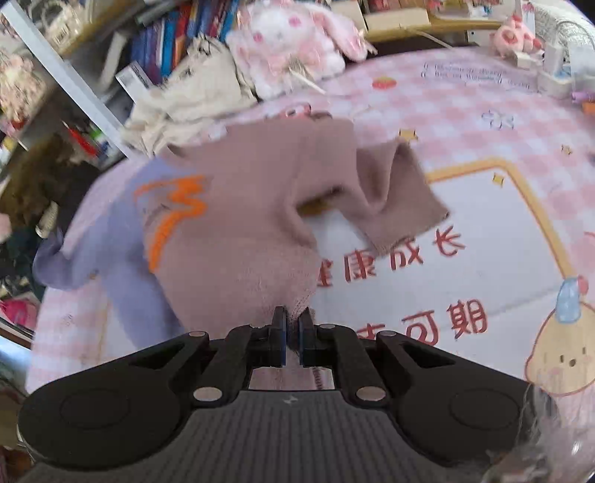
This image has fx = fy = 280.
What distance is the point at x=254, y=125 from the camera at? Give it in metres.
I'd say 0.251 metres.

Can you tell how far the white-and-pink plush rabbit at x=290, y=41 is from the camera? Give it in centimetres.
That's 33.1 centimetres.

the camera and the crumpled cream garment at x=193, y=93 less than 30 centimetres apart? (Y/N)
N

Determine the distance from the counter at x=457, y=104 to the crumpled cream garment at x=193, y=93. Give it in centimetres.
It's about 44.3 centimetres.

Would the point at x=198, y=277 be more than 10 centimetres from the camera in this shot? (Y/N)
Y

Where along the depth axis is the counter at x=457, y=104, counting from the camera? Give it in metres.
Looks like 0.265 metres.

